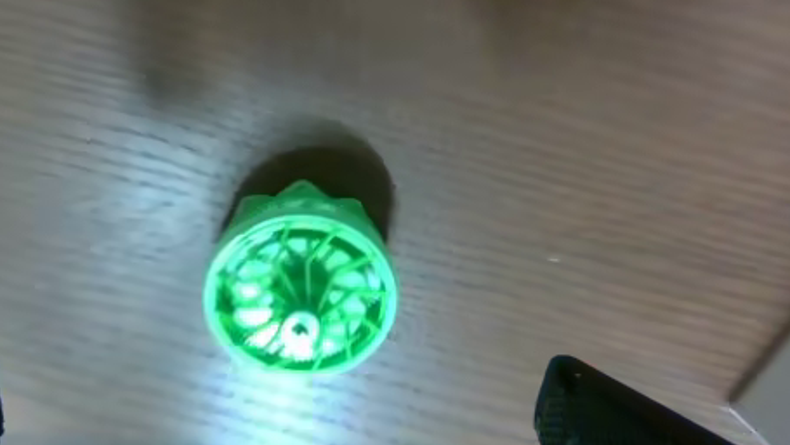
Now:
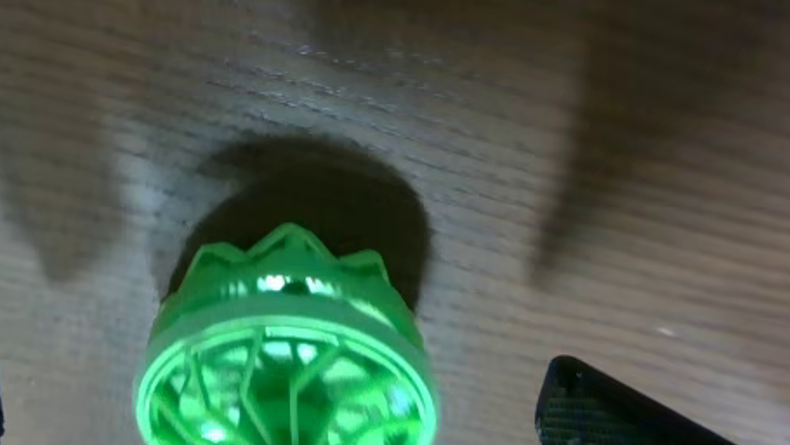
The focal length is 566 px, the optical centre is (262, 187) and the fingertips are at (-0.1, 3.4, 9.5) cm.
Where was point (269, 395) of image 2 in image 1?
[294, 277]
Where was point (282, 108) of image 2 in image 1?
[296, 102]
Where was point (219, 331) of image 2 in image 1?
[259, 228]
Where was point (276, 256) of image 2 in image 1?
[295, 193]
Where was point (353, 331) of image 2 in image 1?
[342, 224]
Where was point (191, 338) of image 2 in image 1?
[241, 236]
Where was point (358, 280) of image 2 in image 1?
[346, 206]
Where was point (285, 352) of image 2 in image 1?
[303, 247]
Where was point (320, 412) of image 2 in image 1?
[323, 284]
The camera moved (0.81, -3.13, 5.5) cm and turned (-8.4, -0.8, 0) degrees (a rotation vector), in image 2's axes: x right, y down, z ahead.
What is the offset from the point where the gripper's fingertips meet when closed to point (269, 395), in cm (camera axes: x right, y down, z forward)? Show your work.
Match in image 1: (294, 277)
Lens distortion: small
Without the rotation = (294, 277) rotated by (8.4, 0.8, 0) degrees = (302, 193)
Shift in y = 193 - 395 = -202 px
Pixels from centre = 193 - 187 = 6 px
Depth = (focal length · move down - pixels from centre · move ahead) / shift = (566 · (-3.13) - 6 · 5.5) / (-202) = (-1771.58 - 33) / (-202) = -1804.58 / (-202) = 8.9 cm
Right of the camera = (x - centre x) · depth / focal length = (269 - 262) · 8.9 / 566 = 0.1 cm
Down from the camera = (y - centre y) · depth / focal length = (395 - 187) · 8.9 / 566 = 3.3 cm
From the fingertips = (right, down, depth) - fingertips = (0.1, 3.3, 8.9) - (-0.1, 3.4, 9.5) = (0.2, -0.1, -0.6) cm
Would the fingertips close on that exact spot? yes
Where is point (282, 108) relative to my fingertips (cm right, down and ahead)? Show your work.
Match in image 1: (296, 102)
Lens distortion: small
Without the rotation = (296, 102) rotated by (8.4, 0.8, 0) degrees = (305, 14)
Shift in y = 14 - 108 = -94 px
Pixels from centre = 14 - 187 = -173 px
Depth = (focal length · move down - pixels from centre · move ahead) / shift = (566 · (-3.13) - (-173) · 5.5) / (-94) = (-1771.58 - (-951.5)) / (-94) = -820.08 / (-94) = 8.7 cm
Right of the camera = (x - centre x) · depth / focal length = (282 - 262) · 8.7 / 566 = 0.3 cm
Down from the camera = (y - centre y) · depth / focal length = (108 - 187) · 8.7 / 566 = -1.2 cm
From the fingertips = (right, down, depth) - fingertips = (0.3, -1.2, 8.7) - (-0.1, 3.4, 9.5) = (0.4, -4.6, -0.8) cm
Would the fingertips close on that exact spot? no
